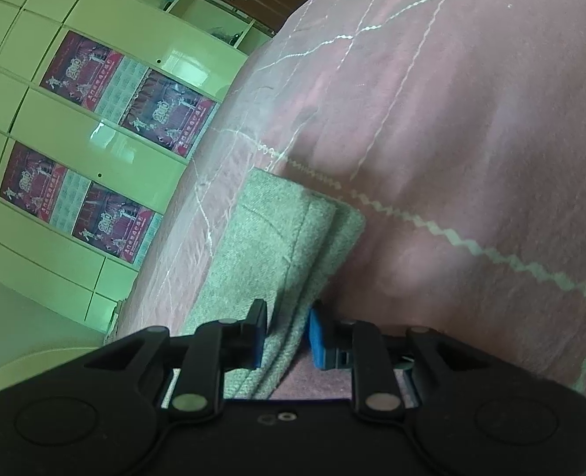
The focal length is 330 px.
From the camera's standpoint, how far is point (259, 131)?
39.4cm

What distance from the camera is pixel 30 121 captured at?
1480mm

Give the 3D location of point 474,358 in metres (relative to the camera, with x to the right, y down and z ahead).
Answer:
(0.048, 0.032, 0.074)

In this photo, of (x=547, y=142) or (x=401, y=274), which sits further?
(x=401, y=274)

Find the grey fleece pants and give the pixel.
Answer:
[270,241]

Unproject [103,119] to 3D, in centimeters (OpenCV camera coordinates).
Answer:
(-114.2, -71.2, 166.8)

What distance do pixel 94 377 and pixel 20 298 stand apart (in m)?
2.527

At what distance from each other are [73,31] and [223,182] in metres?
1.983

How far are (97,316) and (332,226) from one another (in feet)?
7.852

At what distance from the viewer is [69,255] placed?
1.823 meters

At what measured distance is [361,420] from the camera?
0.179ft

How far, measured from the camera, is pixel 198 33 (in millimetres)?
1698

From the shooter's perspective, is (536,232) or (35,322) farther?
(35,322)

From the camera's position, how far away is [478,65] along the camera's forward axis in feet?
0.393

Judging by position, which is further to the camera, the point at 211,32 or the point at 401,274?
the point at 211,32

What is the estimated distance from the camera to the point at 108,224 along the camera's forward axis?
1865mm

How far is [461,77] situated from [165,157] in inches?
78.19

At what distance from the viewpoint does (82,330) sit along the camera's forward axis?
6.290ft
